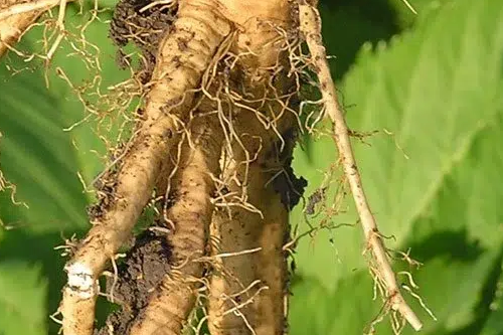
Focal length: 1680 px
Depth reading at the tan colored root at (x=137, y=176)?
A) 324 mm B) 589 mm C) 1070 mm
A) 324 mm
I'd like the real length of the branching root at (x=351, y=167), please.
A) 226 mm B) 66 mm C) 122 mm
B) 66 mm
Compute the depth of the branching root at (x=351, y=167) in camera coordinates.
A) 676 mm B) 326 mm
B) 326 mm
